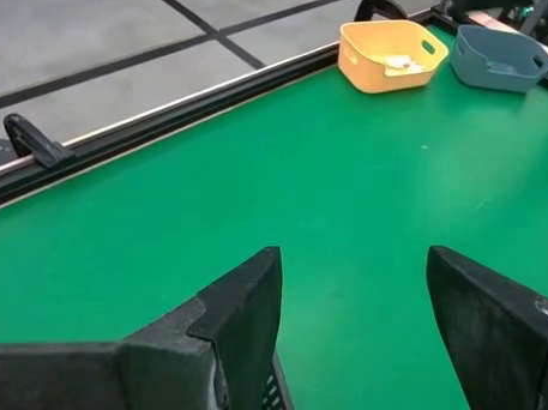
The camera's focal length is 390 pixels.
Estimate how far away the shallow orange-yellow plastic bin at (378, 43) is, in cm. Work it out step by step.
Actual span ~ 17.1 cm
Opposite edges: (338, 56), (446, 56)
Span in the image = 446 - 338 = 108 px
Distance from the camera = focal length * actual span / span in the image = 390 * 17.1 / 108 = 61.8 cm
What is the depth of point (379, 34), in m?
0.617
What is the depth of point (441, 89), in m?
0.629
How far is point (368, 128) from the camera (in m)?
0.524
